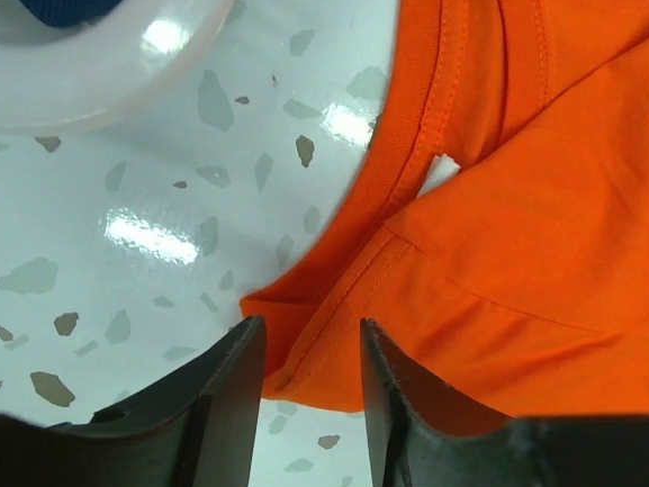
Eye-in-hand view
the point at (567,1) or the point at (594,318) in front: the point at (567,1)
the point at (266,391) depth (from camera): 0.182 metres
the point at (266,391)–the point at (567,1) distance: 0.201 metres
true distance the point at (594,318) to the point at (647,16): 0.134 metres
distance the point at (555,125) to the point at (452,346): 0.107 metres
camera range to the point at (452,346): 0.199 metres
